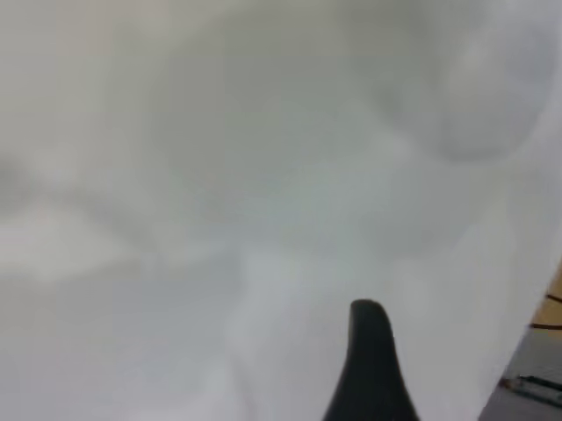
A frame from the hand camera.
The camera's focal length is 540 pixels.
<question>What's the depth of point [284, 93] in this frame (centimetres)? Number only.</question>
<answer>24</answer>
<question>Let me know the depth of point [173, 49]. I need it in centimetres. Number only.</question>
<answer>21</answer>
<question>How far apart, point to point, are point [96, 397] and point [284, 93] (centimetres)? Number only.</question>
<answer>14</answer>
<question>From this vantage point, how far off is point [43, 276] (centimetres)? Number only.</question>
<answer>18</answer>
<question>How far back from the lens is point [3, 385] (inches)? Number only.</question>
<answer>7</answer>
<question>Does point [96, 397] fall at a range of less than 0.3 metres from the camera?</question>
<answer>Yes.</answer>
